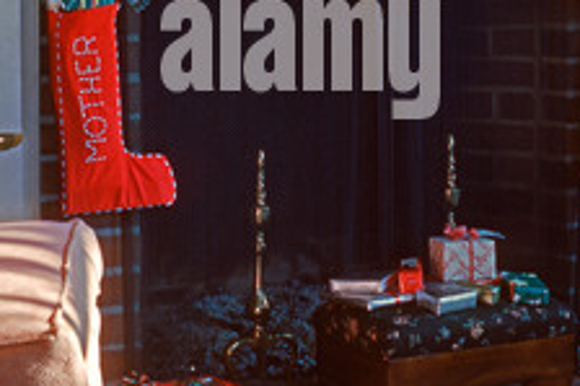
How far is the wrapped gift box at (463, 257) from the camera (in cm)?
389.5
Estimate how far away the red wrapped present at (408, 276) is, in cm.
375.8
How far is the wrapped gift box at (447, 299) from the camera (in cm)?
371.7
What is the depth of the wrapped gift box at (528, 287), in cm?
382.6
